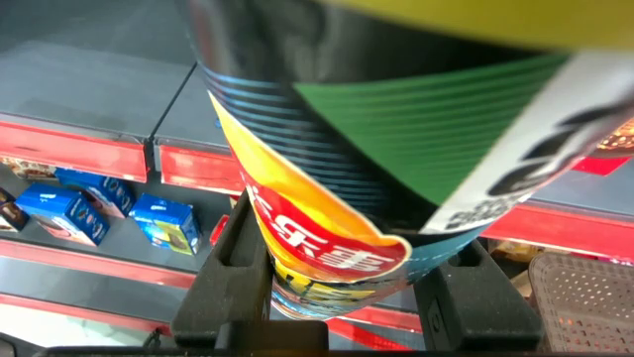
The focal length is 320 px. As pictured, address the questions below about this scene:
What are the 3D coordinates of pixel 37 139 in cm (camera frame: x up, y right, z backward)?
(4.0, -29.1, -33.6)

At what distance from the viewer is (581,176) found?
32.4cm

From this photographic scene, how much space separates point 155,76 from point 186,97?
56mm

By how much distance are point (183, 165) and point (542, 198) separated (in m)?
0.353

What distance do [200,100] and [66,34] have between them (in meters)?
0.224

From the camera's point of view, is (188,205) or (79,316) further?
(79,316)

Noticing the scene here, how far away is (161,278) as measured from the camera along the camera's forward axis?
2.407 feet

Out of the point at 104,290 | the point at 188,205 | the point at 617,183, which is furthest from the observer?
the point at 104,290

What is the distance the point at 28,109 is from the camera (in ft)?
1.122

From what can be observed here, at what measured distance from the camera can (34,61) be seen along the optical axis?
38.4 cm

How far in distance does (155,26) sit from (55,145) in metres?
0.207

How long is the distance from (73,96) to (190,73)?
12.7 cm

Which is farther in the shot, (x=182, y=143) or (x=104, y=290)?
(x=104, y=290)

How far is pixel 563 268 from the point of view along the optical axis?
33.5 centimetres

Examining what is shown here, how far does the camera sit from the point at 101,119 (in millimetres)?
342

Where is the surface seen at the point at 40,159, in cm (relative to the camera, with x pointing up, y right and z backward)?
(2.0, -29.8, -34.9)

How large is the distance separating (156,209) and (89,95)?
0.334 metres

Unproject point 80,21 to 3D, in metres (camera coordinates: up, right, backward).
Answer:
(0.211, -0.317, -0.435)

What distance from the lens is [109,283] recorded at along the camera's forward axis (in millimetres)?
1004

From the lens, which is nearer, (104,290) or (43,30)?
(43,30)

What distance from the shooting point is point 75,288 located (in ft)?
3.407

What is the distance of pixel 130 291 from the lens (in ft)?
3.255

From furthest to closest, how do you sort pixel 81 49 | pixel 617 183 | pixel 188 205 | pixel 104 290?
pixel 104 290 > pixel 188 205 > pixel 81 49 > pixel 617 183
